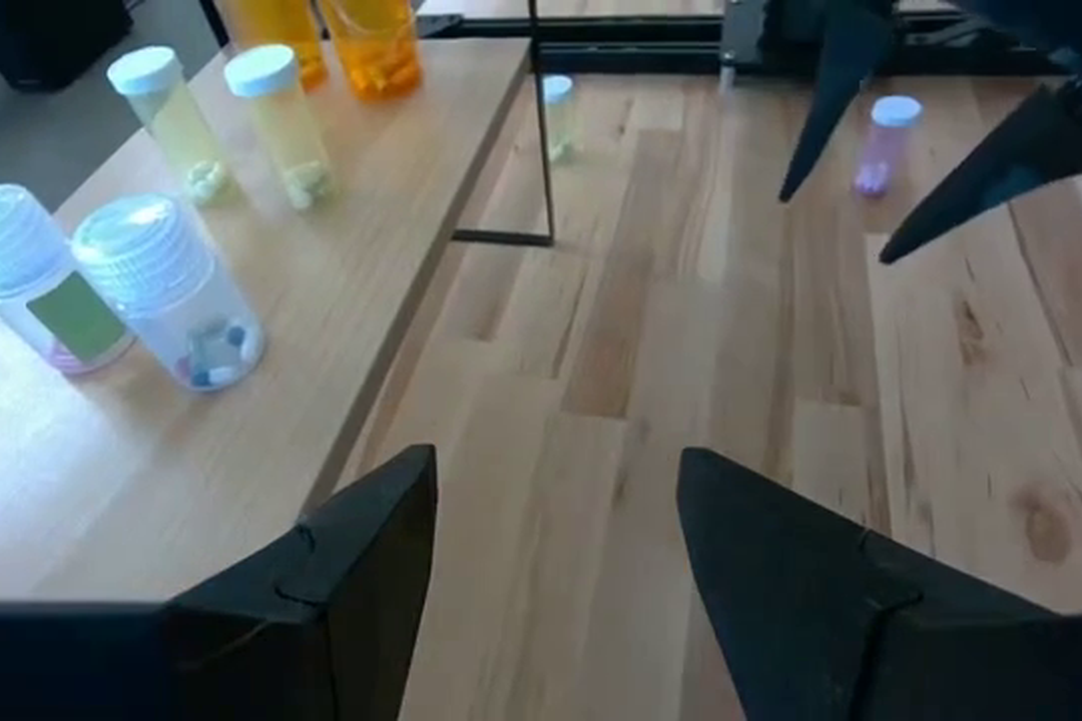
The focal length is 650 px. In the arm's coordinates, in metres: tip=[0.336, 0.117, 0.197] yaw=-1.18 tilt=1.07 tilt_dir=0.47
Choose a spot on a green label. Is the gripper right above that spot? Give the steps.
Green label: pixel (69, 309)
Where the gripper would land: below the picture
Error right in the picture ≈ -0.165 m
Error up in the picture ≈ 0.097 m
Picture right, in the arm's axes = (cos(yaw), sin(yaw)) = (cos(-1.18), sin(-1.18)) = (0.381, -0.925)
Picture up, in the arm's axes = (-sin(yaw), cos(yaw)) = (0.925, 0.381)
Move = error right × picture right + error up × picture up = -0.165 × (0.381, -0.925) + 0.097 × (0.925, 0.381) = (0.027, 0.190) m
New position = tip + move = (0.336, 0.117) + (0.027, 0.190) = (0.363, 0.307) m
Length of the move = √(0.027² + 0.190²) = 0.192 m
Lined up (within 0.02 m)? 0.192 ≥ 0.02, so no
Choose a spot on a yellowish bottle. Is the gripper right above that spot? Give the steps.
Yellowish bottle: pixel (259, 71)
Where the gripper would land: below the picture
Error right in the picture ≈ -0.104 m
Error up in the picture ≈ 0.178 m
Picture right, in the arm's axes = (cos(yaw), sin(yaw)) = (cos(-1.18), sin(-1.18)) = (0.381, -0.925)
Picture up, in the arm's axes = (-sin(yaw), cos(yaw)) = (0.925, 0.381)
Move = error right × picture right + error up × picture up = -0.104 × (0.381, -0.925) + 0.178 × (0.925, 0.381) = (0.125, 0.164) m
New position = tip + move = (0.336, 0.117) + (0.125, 0.164) = (0.461, 0.281) m
Length of the move = √(0.125² + 0.164²) = 0.206 m
Lined up (within 0.02 m)? 0.206 ≥ 0.02, so no
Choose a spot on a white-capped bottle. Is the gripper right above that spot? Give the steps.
White-capped bottle: pixel (153, 267)
Where the gripper would land: below the picture
Error right in the picture ≈ -0.118 m
Error up in the picture ≈ 0.086 m
Picture right, in the arm's axes = (cos(yaw), sin(yaw)) = (cos(-1.18), sin(-1.18)) = (0.381, -0.925)
Picture up, in the arm's axes = (-sin(yaw), cos(yaw)) = (0.925, 0.381)
Move = error right × picture right + error up × picture up = -0.118 × (0.381, -0.925) + 0.086 × (0.925, 0.381) = (0.035, 0.142) m
New position = tip + move = (0.336, 0.117) + (0.035, 0.142) = (0.371, 0.259) m
Length of the move = √(0.035² + 0.142²) = 0.146 m
Lined up (within 0.02 m)? 0.146 ≥ 0.02, so no
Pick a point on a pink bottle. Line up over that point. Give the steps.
Pink bottle: pixel (896, 111)
Where the gripper would land: below the picture
Error right in the picture ≈ 0.214 m
Error up in the picture ≈ 0.334 m
Picture right, in the arm's axes = (cos(yaw), sin(yaw)) = (cos(-1.18), sin(-1.18)) = (0.381, -0.925)
Picture up, in the arm's axes = (-sin(yaw), cos(yaw)) = (0.925, 0.381)
Move = error right × picture right + error up × picture up = 0.214 × (0.381, -0.925) + 0.334 × (0.925, 0.381) = (0.390, -0.071) m
New position = tip + move = (0.336, 0.117) + (0.390, -0.071) = (0.726, 0.046) m
Length of the move = √(0.390² + (-0.071)²) = 0.396 m
Lined up before the move (within 0.02 m)? 0.396 ≥ 0.02, so no
